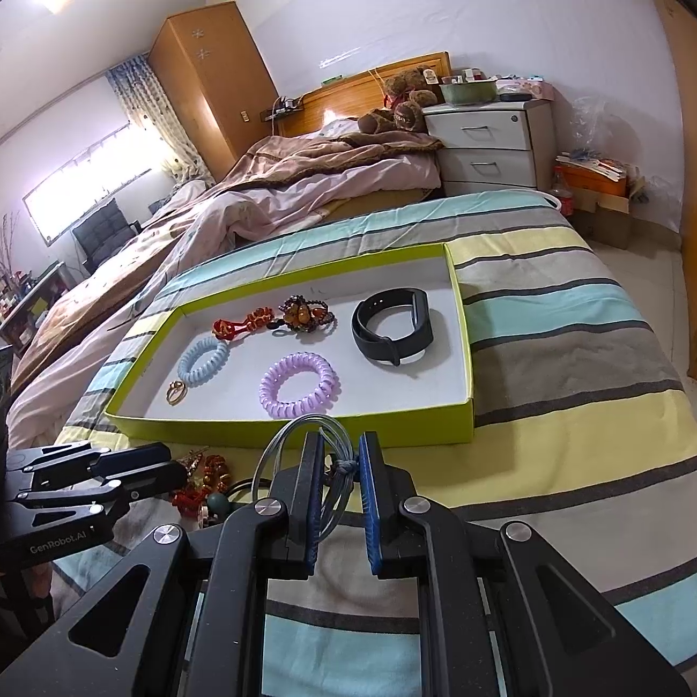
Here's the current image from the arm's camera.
Check whether the width of the black wristband at <377, 347> is under 0.1 m. True or false? -> True.
Let me know the depth of the black wristband at <377, 347>. Give it in metres. -> 0.200 m.
Along the viewing direction, how far away is the white nightstand at <499, 143> in metres? -> 0.826 m.
Estimate the real-world distance between the black wristband at <377, 347> and the purple coil at <300, 361>. Give it in metres. -> 0.058 m.
depth check: the striped cloth at <586, 446> vs the purple coil at <300, 361>, which is farther -> The purple coil.
